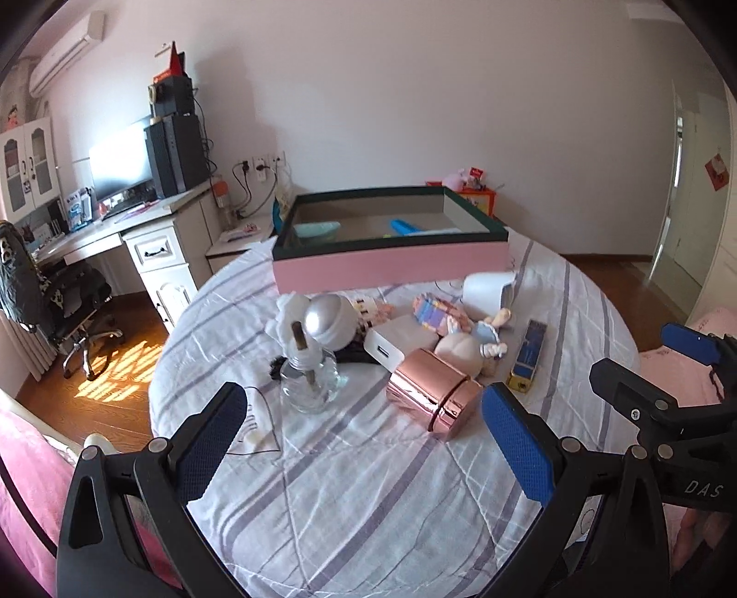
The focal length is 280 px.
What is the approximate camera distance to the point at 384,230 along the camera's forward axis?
0.453 metres

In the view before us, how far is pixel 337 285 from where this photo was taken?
1.061 feet

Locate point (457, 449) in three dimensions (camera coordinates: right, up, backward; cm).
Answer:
(6.3, -9.7, -16.1)

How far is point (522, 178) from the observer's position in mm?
1420

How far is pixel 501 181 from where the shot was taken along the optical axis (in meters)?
1.432

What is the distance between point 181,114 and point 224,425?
142.9 cm

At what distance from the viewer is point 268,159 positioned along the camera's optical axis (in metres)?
1.275

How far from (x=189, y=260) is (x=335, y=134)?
36.06 inches

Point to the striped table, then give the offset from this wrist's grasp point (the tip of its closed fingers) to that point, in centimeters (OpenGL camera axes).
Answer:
(369,497), offset (0.5, -8.0, -0.9)

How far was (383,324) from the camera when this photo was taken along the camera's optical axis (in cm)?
23.2

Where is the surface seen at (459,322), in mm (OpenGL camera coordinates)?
(79, -16, -221)

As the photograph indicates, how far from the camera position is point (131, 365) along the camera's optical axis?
46.02 inches

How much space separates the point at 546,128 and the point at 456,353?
1.854 m

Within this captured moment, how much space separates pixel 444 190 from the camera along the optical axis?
49.2cm

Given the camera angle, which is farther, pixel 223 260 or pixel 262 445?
pixel 223 260

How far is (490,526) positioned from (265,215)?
1519 millimetres

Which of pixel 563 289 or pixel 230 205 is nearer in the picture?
pixel 563 289

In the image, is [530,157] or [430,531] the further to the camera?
[530,157]
